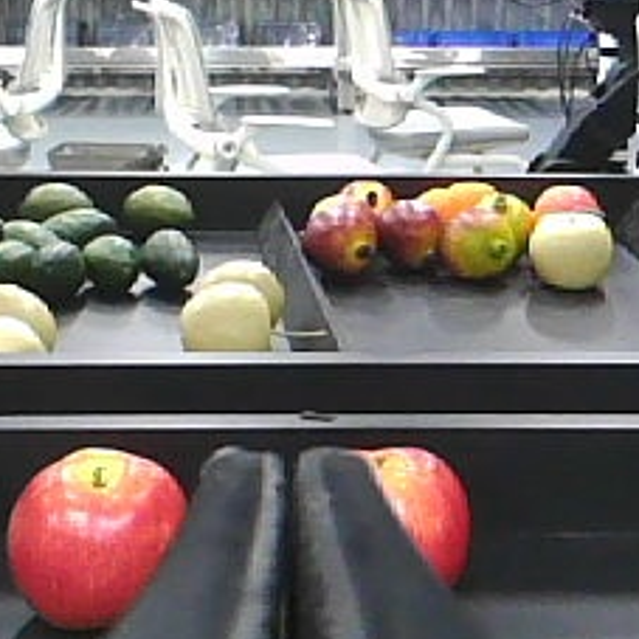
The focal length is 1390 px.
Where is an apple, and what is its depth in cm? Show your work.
Position in the image: (97, 519)
Edge pixels: (40, 613), (134, 456)
Size in pixels = sqrt((134 - 40)**2 + (613 - 456)**2) = 183 px
Physical size ~ 9.3 cm
Distance from the camera = focal length * physical size / size in pixels = 1390 * 9.3 / 183 = 70.6 cm
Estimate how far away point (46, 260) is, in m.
1.323
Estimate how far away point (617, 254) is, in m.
1.568
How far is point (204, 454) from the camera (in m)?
0.849
